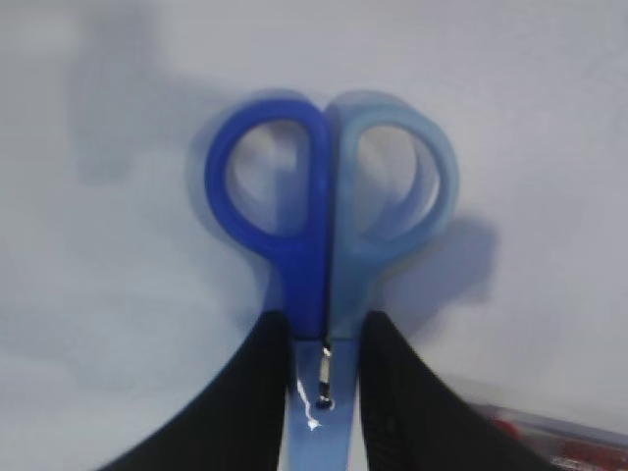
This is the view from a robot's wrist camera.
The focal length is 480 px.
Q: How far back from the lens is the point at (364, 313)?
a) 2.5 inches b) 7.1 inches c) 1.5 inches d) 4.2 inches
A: d)
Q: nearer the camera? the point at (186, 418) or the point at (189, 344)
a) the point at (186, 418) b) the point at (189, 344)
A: a)
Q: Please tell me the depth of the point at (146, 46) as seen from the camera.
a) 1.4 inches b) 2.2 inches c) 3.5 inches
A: c)
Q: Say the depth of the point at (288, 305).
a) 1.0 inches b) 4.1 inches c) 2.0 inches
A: b)
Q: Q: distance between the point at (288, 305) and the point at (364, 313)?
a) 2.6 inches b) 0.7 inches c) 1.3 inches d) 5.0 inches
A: b)
